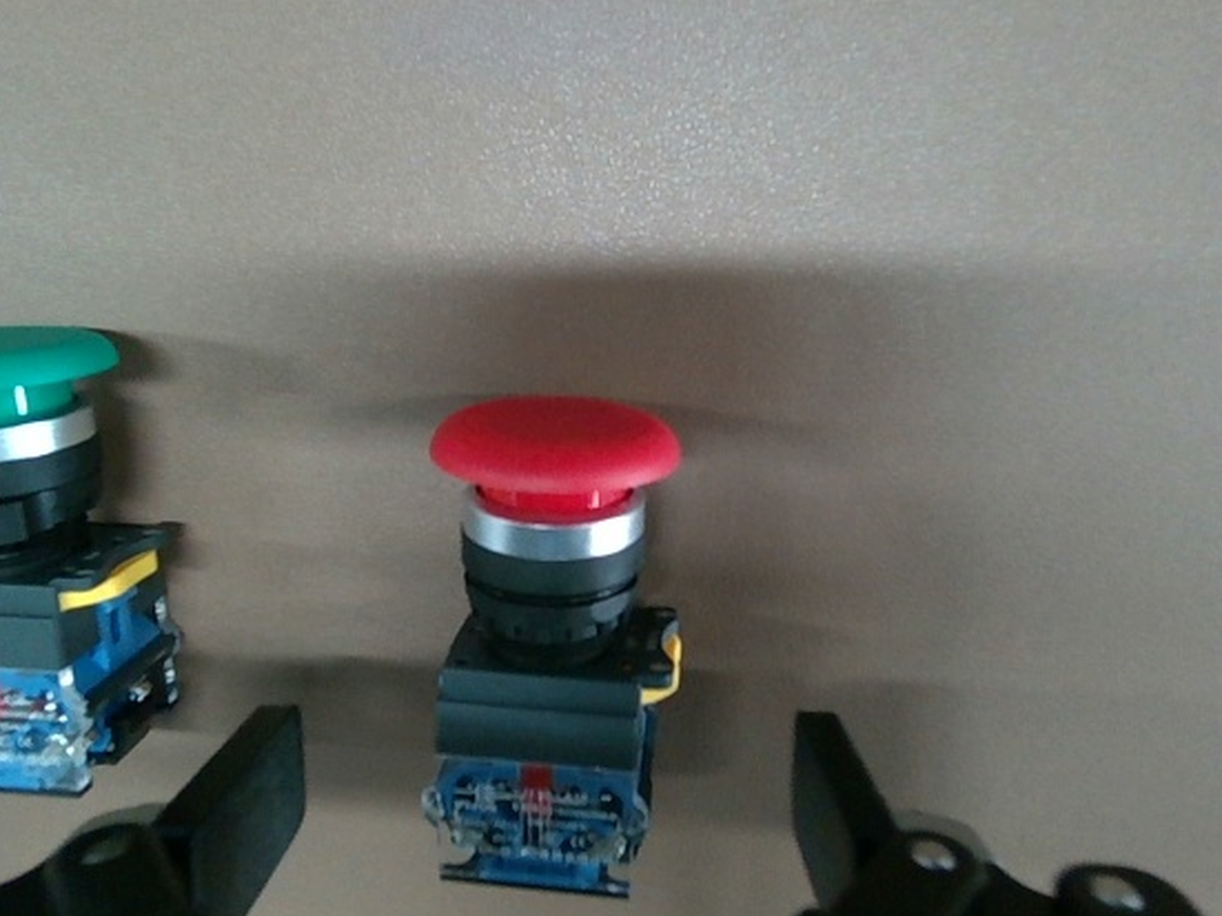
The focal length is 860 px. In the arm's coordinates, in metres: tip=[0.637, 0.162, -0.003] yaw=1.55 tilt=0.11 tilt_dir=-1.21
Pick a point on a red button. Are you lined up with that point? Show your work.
Red button: at (553, 619)
Going straight down, the gripper lands at: (556, 735)
Gap right in the image ≈ 0.004 m
Gap up in the image ≈ 0.033 m
Image right, in the arm's axes = (cos(yaw), sin(yaw)) = (cos(1.55), sin(1.55)) = (0.021, 1.000)
Image up, in the arm's axes = (-sin(yaw), cos(yaw)) = (-1.000, 0.021)
Move = gap right × image right + gap up × image up = 0.004 × (0.021, 1.000) + 0.033 × (-1.000, 0.021) = (-0.033, 0.005) m
Goal = tip + move = (0.637, 0.162) + (-0.033, 0.005) = (0.604, 0.167) m
Distance to move = √((-0.033)² + 0.005²) = 0.033 m
Lined up (within 0.02 m)? 0.033 ≥ 0.02, so no
